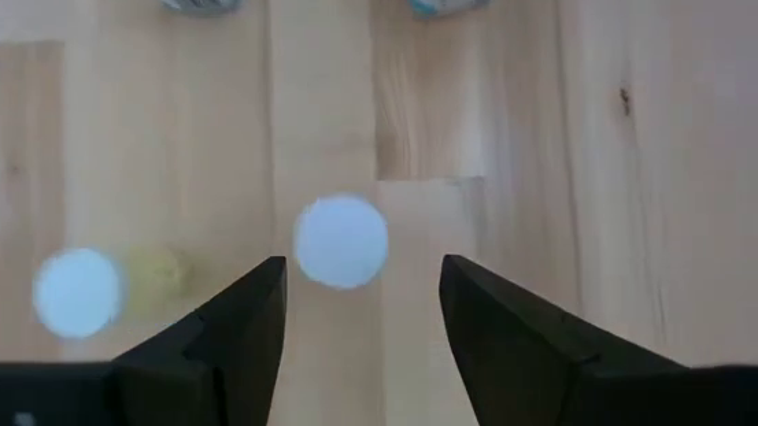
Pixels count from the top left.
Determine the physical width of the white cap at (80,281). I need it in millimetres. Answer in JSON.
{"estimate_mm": 27}
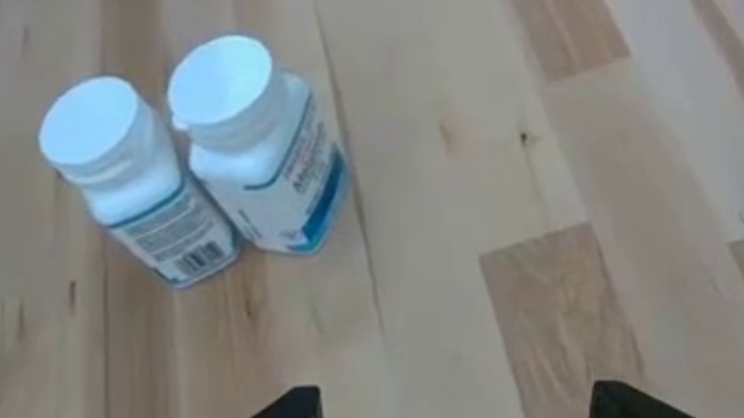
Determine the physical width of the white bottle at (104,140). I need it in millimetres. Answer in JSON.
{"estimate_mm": 37}
